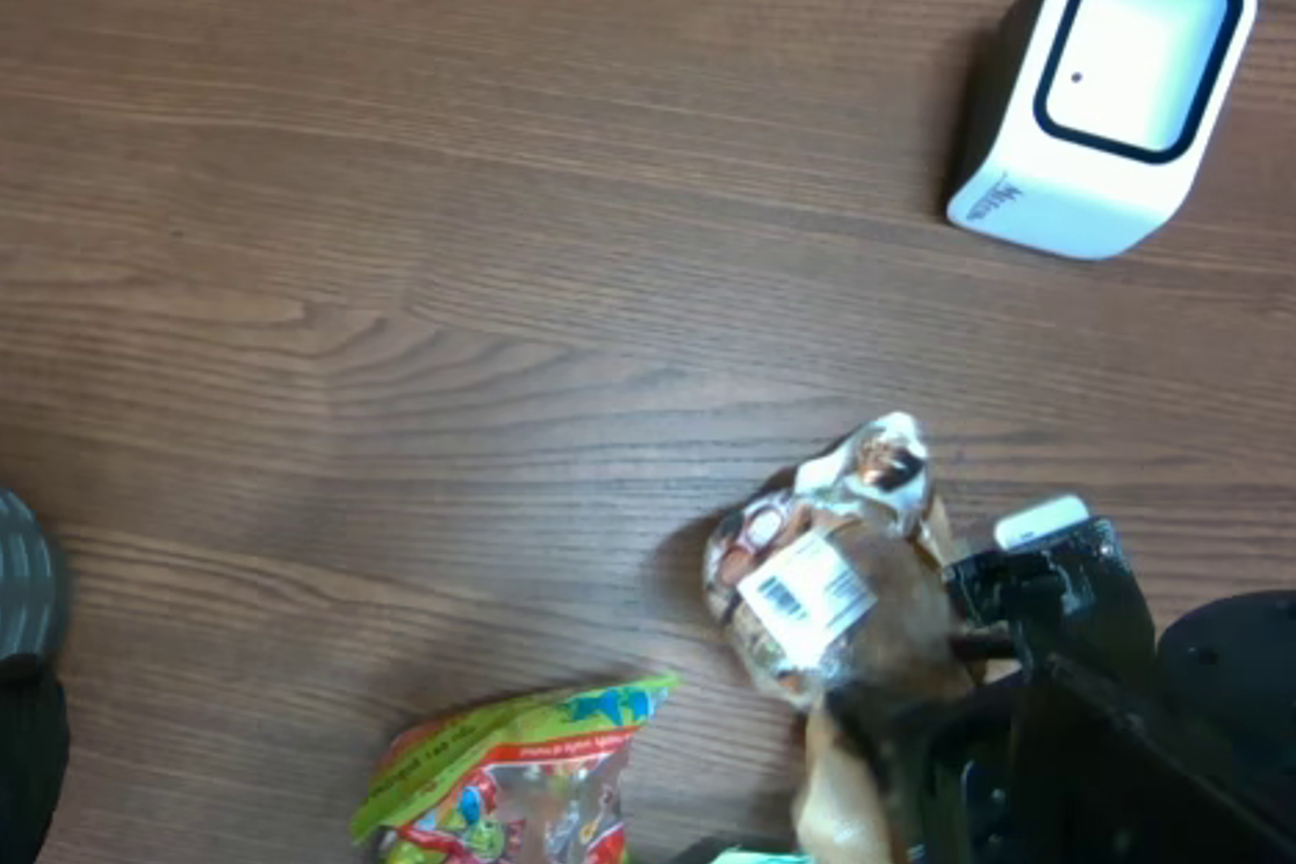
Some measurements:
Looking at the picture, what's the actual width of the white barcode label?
4.4 centimeters
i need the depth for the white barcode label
37.6 centimeters
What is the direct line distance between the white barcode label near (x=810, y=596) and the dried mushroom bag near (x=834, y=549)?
2.3 centimeters
